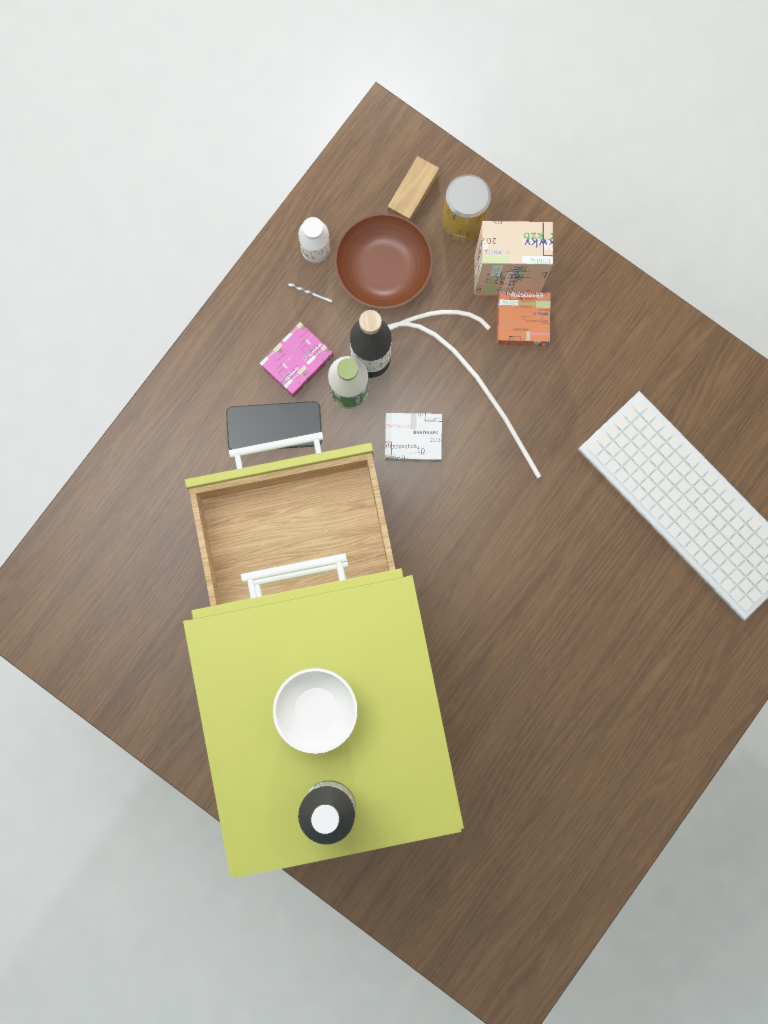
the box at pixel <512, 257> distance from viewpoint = 197 centimetres
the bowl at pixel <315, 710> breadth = 10 centimetres
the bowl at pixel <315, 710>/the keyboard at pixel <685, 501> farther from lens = the keyboard
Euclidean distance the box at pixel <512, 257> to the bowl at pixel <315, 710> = 73 centimetres
